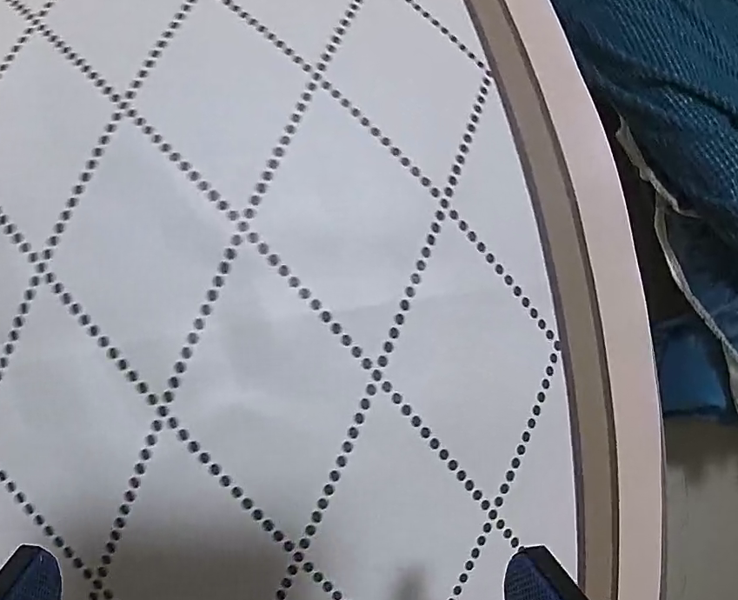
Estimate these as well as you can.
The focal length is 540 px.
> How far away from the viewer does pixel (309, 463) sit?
15.8 cm
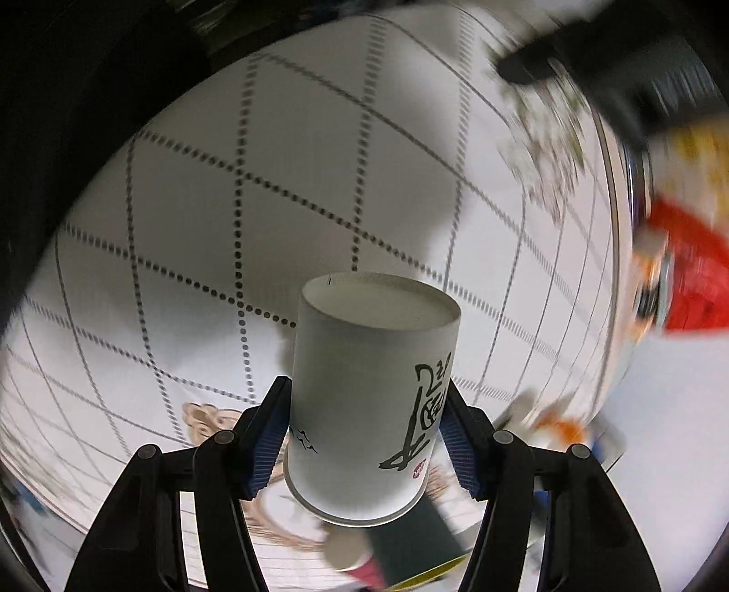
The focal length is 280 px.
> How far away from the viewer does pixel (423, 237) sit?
14.5 cm
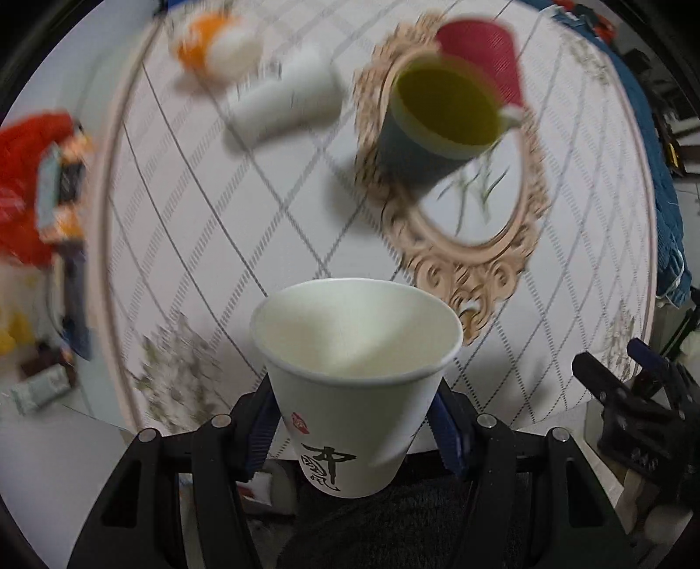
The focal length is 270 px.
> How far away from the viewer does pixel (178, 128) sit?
20.0 cm
